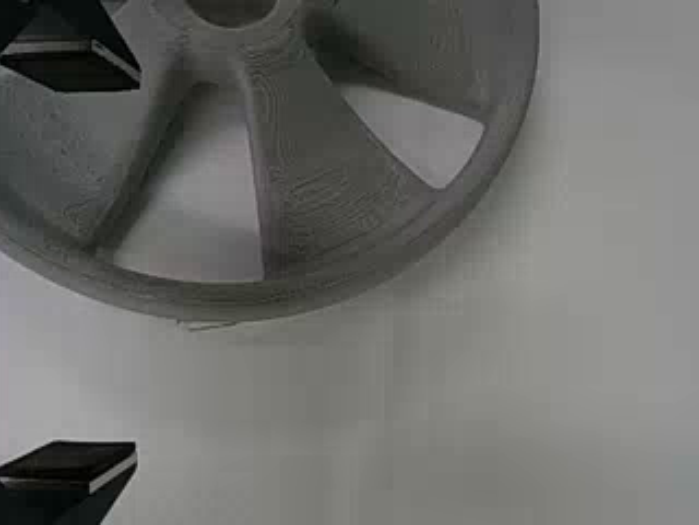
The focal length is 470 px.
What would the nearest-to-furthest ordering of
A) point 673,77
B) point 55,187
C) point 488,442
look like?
point 55,187 → point 488,442 → point 673,77

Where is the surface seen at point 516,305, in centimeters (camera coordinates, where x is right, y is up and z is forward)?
(9.1, -2.3, 25.4)

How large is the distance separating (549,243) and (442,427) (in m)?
0.117

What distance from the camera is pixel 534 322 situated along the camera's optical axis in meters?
0.253

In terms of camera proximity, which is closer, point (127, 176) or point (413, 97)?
point (127, 176)

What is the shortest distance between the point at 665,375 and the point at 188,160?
0.282m

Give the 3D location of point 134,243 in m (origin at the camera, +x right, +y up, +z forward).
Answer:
(-0.103, 0.009, 0.231)

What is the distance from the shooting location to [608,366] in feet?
0.831

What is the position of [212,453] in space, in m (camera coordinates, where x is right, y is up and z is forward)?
(-0.065, -0.092, 0.228)

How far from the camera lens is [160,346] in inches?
9.11

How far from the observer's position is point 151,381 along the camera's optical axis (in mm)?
229

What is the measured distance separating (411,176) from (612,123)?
0.458 feet

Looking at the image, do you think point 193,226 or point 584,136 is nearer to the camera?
point 193,226

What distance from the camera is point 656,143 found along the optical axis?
276mm

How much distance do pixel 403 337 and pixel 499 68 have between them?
145 mm

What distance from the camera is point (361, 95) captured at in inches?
10.11

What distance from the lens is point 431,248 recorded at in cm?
20.7

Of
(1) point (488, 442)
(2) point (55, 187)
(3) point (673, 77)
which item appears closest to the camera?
(2) point (55, 187)

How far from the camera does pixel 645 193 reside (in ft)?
0.887

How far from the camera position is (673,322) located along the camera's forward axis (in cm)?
26.0

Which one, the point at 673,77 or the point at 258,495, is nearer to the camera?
the point at 258,495

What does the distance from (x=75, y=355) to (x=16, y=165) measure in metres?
0.089

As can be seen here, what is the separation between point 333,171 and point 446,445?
150mm
